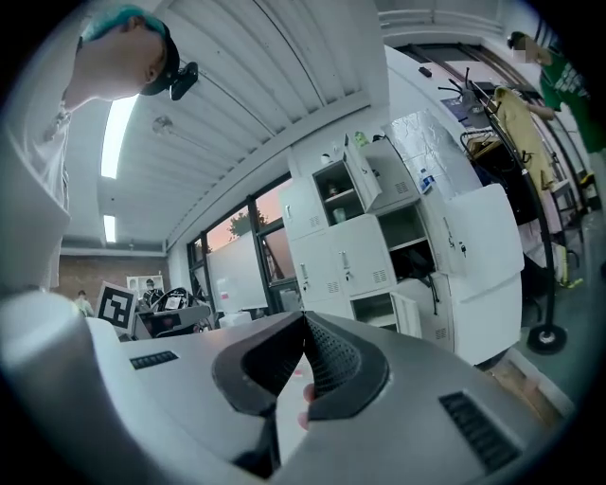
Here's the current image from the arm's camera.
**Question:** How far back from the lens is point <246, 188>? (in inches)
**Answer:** 81.7

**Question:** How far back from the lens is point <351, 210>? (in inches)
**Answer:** 44.9

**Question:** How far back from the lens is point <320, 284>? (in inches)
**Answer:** 35.4

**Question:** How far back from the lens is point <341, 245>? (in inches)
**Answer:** 33.7

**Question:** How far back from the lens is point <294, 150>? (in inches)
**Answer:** 64.0

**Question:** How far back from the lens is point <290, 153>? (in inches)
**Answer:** 64.2

